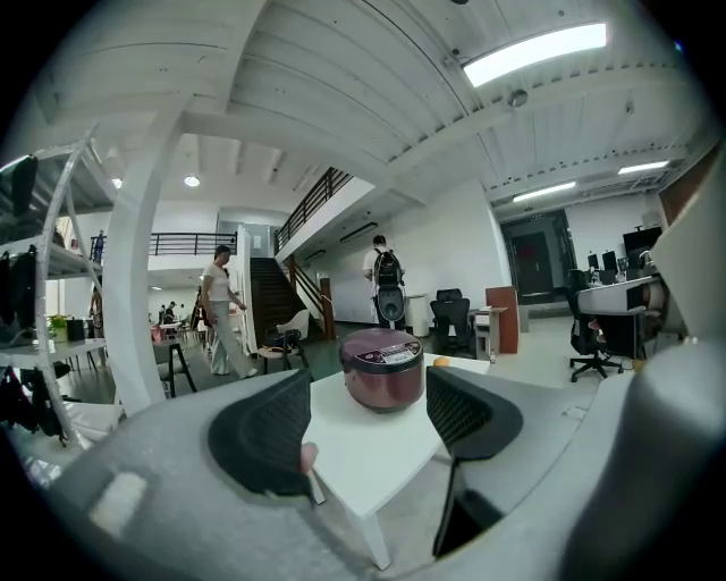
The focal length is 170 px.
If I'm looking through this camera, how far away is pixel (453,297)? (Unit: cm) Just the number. 205.5
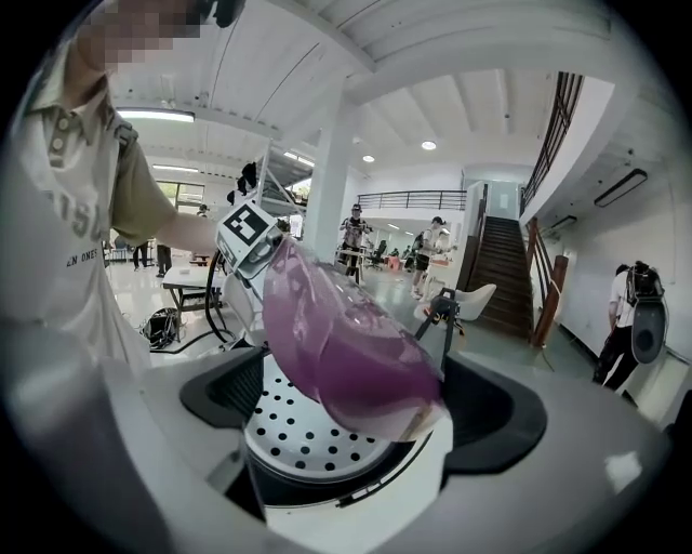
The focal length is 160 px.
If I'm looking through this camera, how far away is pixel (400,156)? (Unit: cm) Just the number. 606.7
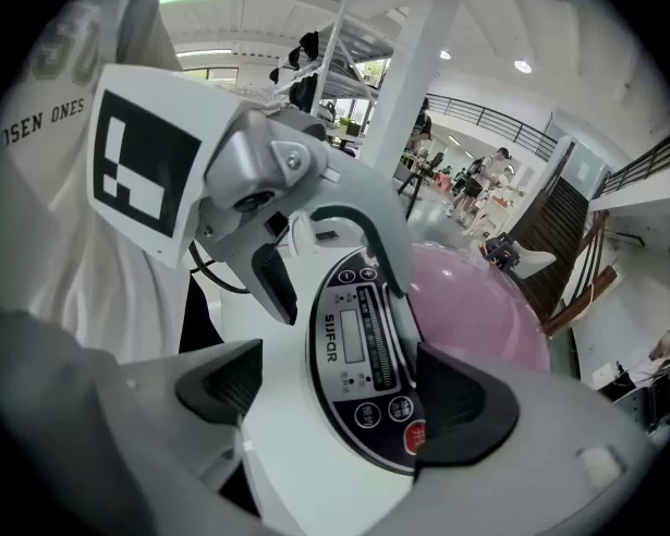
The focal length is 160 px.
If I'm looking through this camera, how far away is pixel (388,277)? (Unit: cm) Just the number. 12.4
